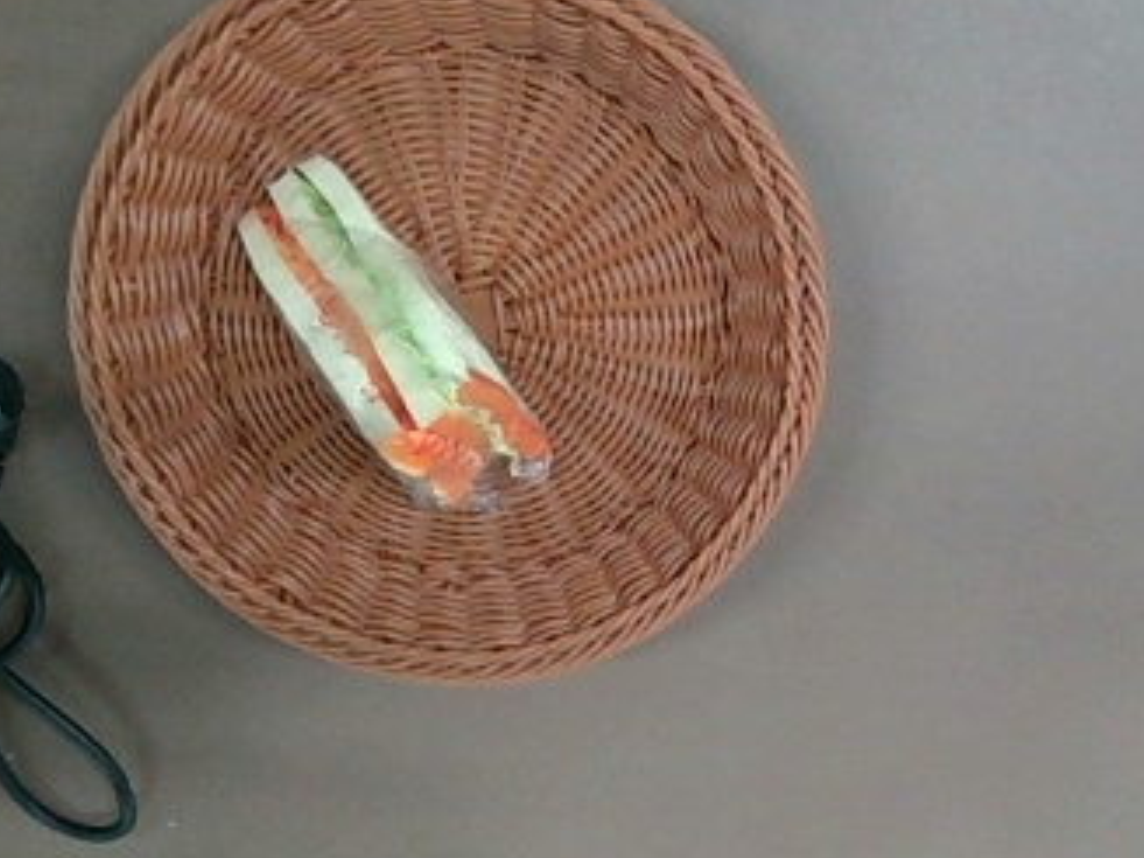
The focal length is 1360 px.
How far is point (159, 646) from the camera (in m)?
0.612
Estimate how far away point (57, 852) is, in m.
0.635
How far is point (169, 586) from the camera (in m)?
0.605
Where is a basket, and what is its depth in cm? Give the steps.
Location: (659, 103)
Edges: (68, 309), (827, 309)
Size in the image = 827 - 68 = 759 px
Real size ≈ 29.6 cm
Distance from the camera = focal length × real size / size in the image = 1360 × 29.6 / 759 = 53.0 cm
